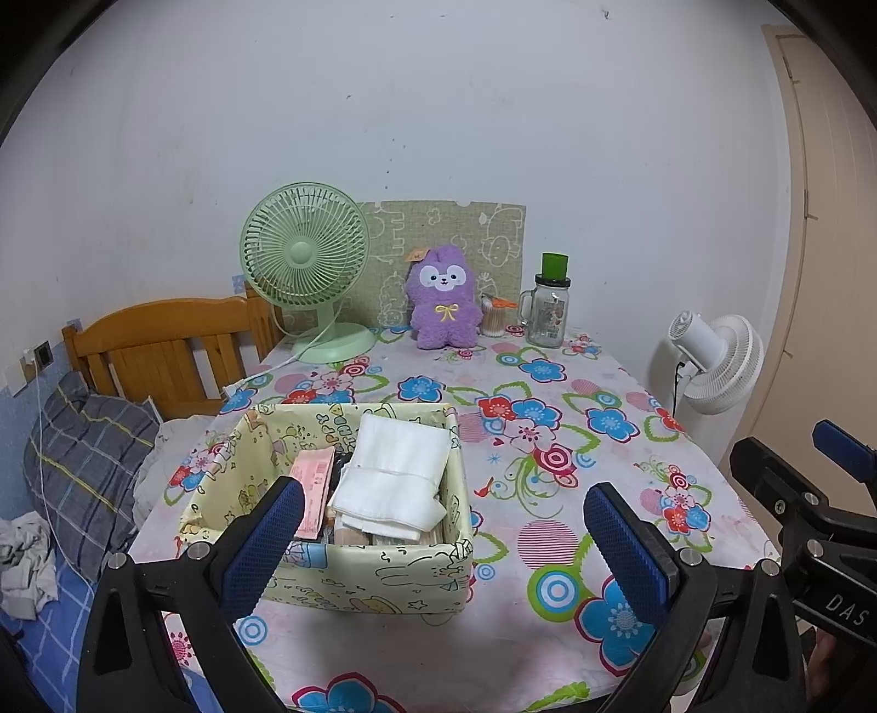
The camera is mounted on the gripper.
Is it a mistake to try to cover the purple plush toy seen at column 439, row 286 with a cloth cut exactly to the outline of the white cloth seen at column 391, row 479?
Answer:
yes
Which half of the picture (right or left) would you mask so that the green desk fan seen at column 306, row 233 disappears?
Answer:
left
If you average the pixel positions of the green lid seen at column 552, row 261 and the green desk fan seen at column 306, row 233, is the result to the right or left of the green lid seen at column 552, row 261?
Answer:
left
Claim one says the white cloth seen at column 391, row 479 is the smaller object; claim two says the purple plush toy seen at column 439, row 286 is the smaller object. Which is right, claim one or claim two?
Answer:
claim one
